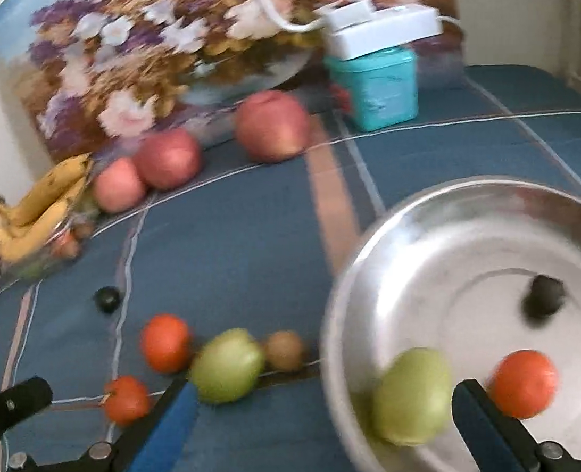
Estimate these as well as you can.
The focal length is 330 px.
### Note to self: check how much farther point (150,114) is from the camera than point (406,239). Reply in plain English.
Point (150,114) is farther by 17.7 cm.

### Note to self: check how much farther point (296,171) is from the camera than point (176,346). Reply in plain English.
Point (296,171) is farther by 11.5 cm.

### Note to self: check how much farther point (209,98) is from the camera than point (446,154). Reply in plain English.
Point (209,98) is farther by 10.3 cm.

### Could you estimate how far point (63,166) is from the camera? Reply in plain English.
Around 32.8 cm.

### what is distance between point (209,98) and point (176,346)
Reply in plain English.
About 30.5 cm, straight-line.

